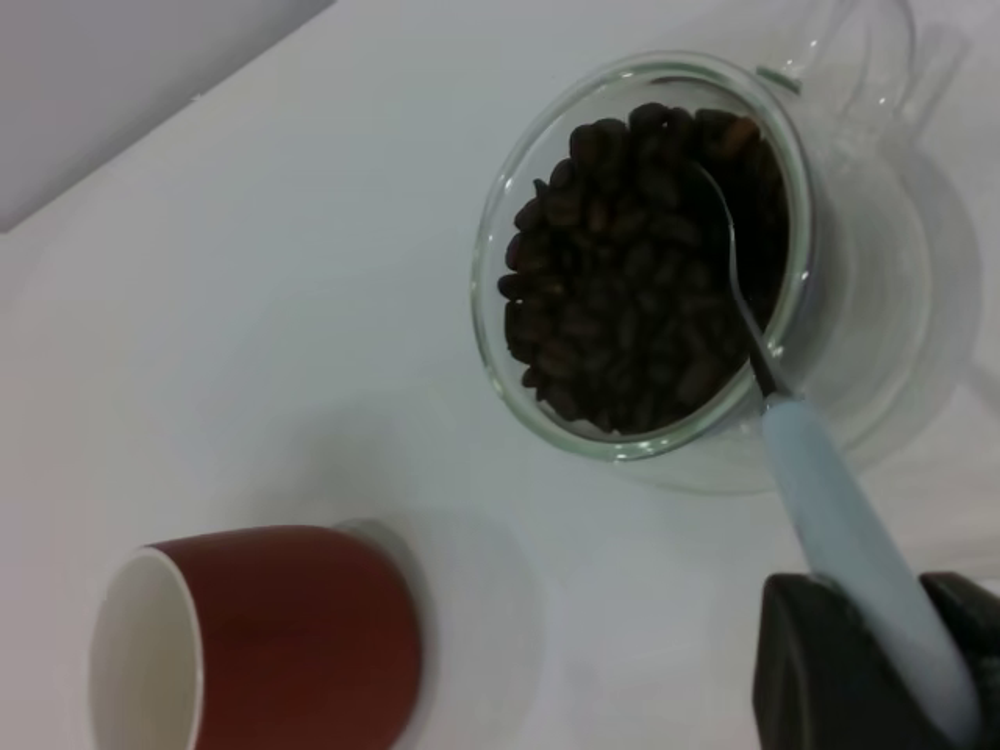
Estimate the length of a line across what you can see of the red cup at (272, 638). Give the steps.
Real span ~ 11.0 cm
Endpoints: (94, 638), (417, 638)
Span in the image = 417 - 94 = 323 px
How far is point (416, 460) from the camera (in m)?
0.355
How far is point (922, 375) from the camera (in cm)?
23.2
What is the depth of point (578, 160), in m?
0.222
